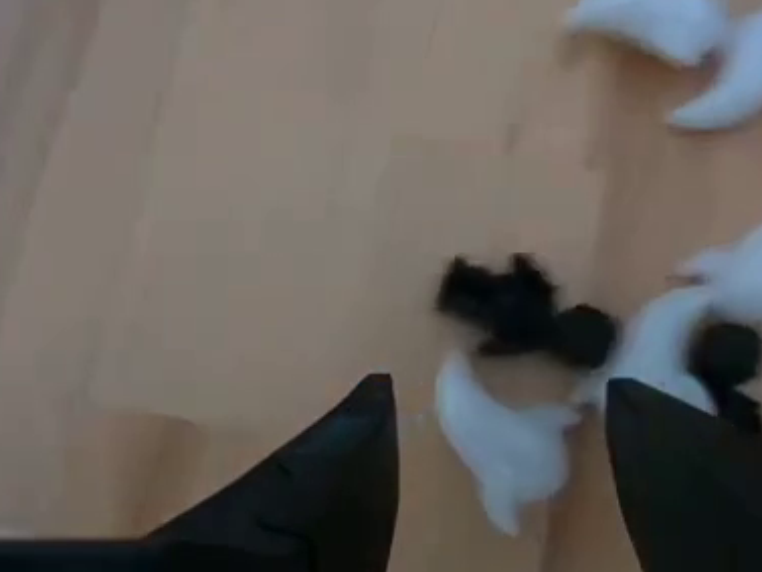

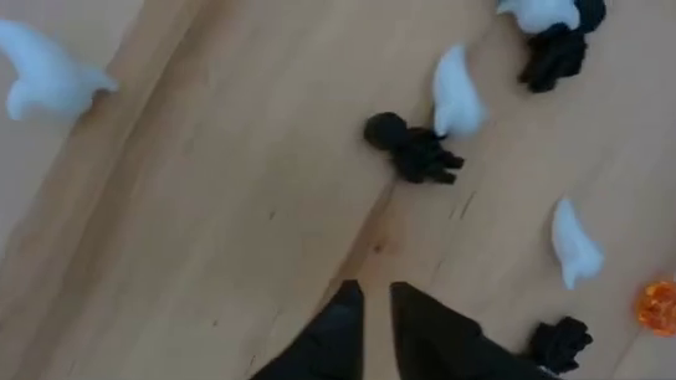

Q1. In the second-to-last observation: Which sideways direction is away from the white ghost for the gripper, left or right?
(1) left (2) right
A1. (1) left

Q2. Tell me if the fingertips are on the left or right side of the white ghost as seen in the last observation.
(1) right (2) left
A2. (1) right

